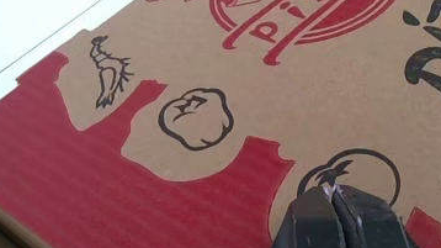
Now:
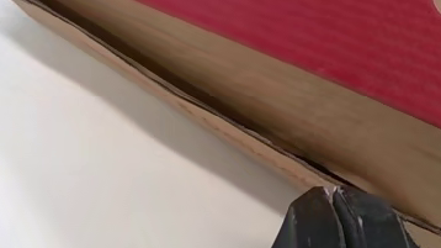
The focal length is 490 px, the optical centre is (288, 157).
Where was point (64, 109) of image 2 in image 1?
out of view
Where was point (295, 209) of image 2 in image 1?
on the gripper
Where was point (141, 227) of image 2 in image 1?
out of view
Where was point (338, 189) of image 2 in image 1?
on the gripper
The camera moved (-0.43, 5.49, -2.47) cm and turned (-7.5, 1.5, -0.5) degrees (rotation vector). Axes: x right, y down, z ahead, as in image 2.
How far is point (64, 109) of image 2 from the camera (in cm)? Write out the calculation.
Same point in image 1: out of view, so can't triangulate
Estimated depth ≈ 17.4 cm
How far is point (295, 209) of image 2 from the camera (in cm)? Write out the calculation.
Same point in image 1: it moves with the camera, so can't triangulate
Estimated depth ≈ 9.0 cm
